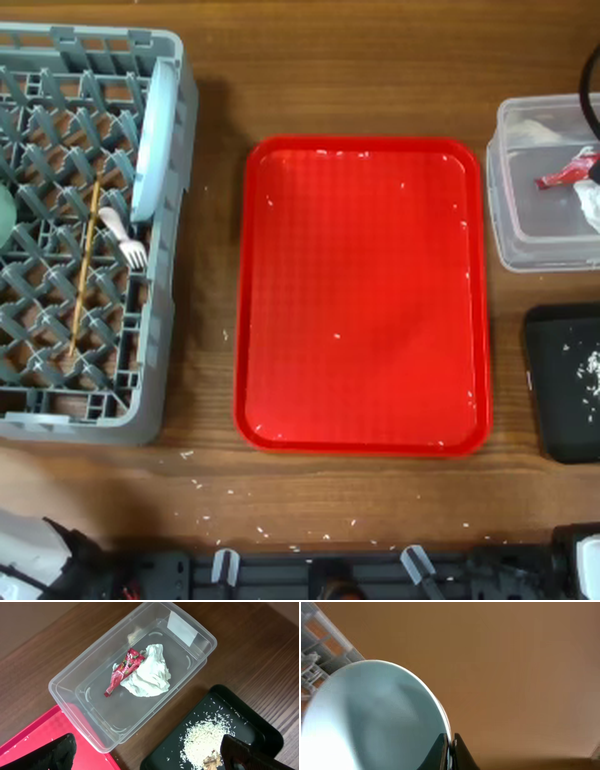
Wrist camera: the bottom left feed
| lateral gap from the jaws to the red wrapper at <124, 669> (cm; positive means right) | -6.1 |
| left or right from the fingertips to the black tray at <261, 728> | right |
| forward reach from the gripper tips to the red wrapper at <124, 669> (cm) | 29.0 |
